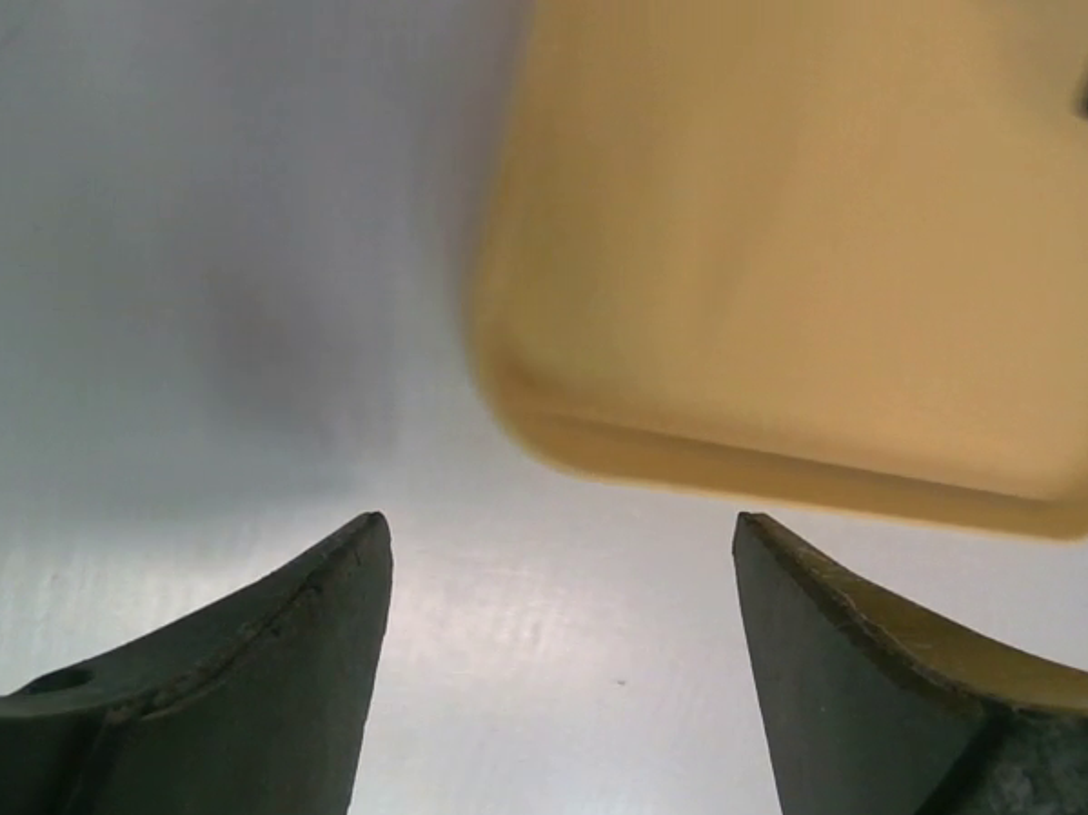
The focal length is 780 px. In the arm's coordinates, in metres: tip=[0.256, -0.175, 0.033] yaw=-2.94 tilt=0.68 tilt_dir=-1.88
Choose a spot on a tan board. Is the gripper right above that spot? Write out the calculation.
Tan board: pixel (852, 282)
Where the gripper would land: (515, 482)
Error right in the image ~ 0.087 m
Error up in the image ~ 0.041 m
Image right, in the arm's axes = (cos(yaw), sin(yaw)) = (cos(-2.94), sin(-2.94)) = (-0.980, -0.200)
Image up, in the arm's axes = (-sin(yaw), cos(yaw)) = (0.200, -0.980)
Move = error right * image right + error up * image up = 0.087 * (-0.980, -0.200) + 0.041 * (0.200, -0.980) = (-0.077, -0.058) m
Goal = tip + move = (0.256, -0.175) + (-0.077, -0.058) = (0.179, -0.233) m
Distance to move = sqrt((-0.077)**2 + (-0.058)**2) = 0.096 m
Lined up (within 0.02 m)? 0.096 >= 0.02, so no
